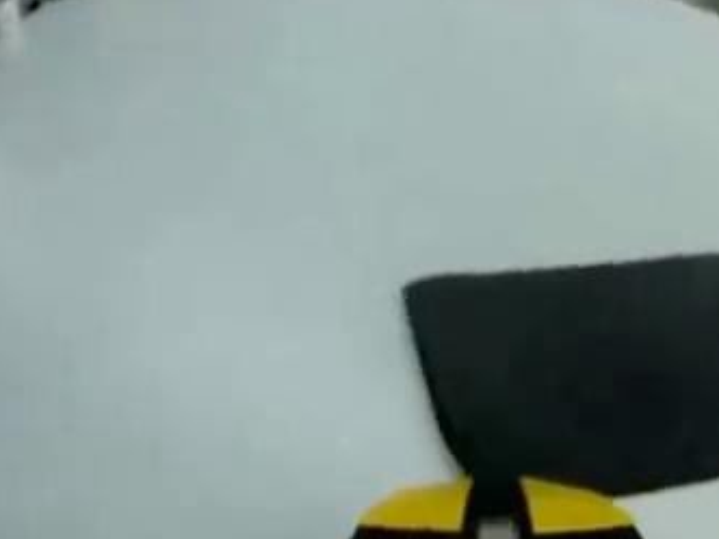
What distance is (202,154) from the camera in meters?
0.25

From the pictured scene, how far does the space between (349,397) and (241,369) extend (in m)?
0.04

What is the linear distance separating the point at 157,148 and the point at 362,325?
0.19 metres

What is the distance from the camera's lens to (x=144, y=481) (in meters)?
0.13

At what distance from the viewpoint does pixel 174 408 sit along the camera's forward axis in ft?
0.49

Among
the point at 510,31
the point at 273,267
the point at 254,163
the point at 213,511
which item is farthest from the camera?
the point at 510,31

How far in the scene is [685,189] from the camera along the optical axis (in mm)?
211

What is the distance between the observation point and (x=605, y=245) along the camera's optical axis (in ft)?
0.60

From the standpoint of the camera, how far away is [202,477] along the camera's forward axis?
0.13 m

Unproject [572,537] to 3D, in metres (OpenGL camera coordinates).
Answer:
(0.039, -0.054, -0.073)

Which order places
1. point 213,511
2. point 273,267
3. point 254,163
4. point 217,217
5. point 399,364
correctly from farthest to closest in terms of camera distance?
1. point 254,163
2. point 217,217
3. point 273,267
4. point 399,364
5. point 213,511

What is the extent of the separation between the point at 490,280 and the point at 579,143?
129 mm

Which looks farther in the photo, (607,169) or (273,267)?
(607,169)

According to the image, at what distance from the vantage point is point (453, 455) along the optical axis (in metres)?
0.13

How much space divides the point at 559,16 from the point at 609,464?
507mm

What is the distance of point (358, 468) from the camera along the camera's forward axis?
5.09 inches

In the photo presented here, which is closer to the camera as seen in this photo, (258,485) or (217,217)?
(258,485)

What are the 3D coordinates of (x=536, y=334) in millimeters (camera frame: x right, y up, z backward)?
(63, -23, -156)

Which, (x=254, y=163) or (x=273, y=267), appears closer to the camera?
(x=273, y=267)

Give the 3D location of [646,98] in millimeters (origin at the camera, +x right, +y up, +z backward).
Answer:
(215, 141, -293)

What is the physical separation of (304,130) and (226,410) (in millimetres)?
171

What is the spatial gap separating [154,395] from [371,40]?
0.33 metres

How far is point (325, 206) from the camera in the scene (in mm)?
213
